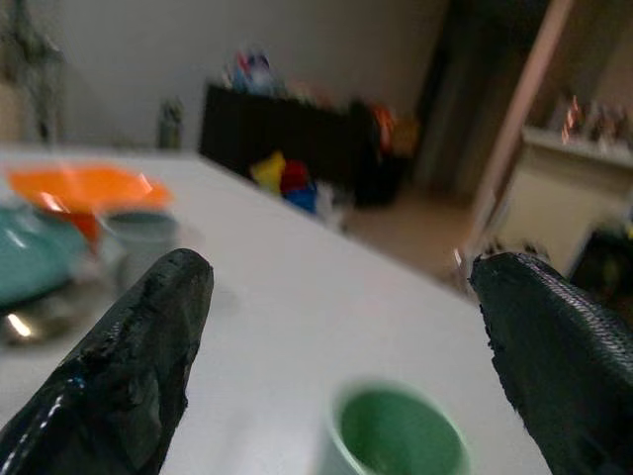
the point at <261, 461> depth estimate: 11.7 inches.
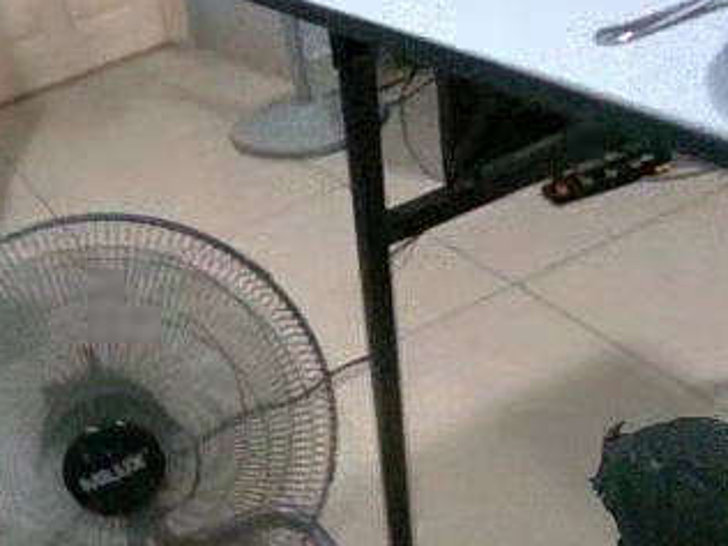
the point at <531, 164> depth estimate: 34.6 inches.
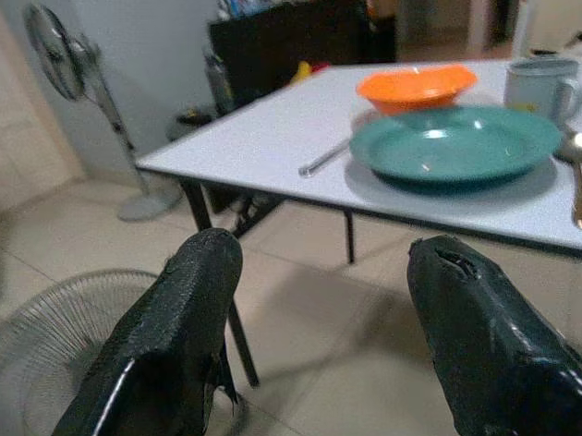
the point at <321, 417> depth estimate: 36.2 inches.
